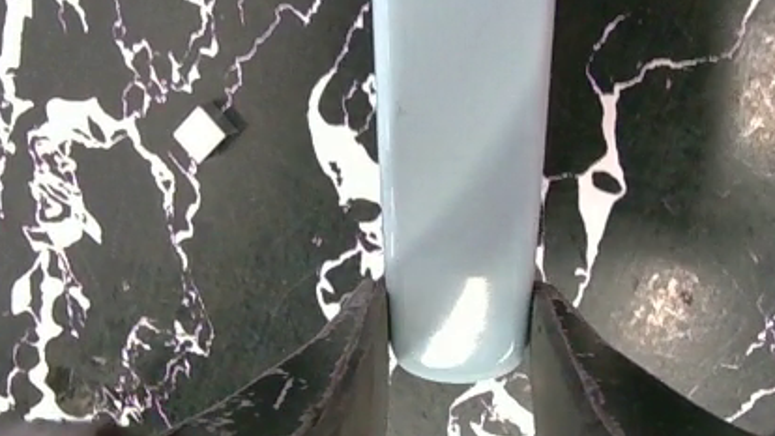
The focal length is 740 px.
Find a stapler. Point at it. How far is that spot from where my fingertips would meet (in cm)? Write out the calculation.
Where the fingertips would meet: pixel (464, 305), depth ≈ 14.9 cm
Stapler: pixel (463, 34), depth ≈ 11.3 cm
Forward = object depth − fingertip depth = 11.3 − 14.9 = -3.6 cm
Right of the fingertips ≈ 0.0 cm
Down from the fingertips ≈ -4.6 cm
Distance = √(forward² + right² + down²) = √((-3.6)² + 0.0² + (-4.6)²) = 5.8 cm
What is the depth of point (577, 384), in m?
0.092
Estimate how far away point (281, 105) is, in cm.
18.4
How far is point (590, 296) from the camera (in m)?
0.179
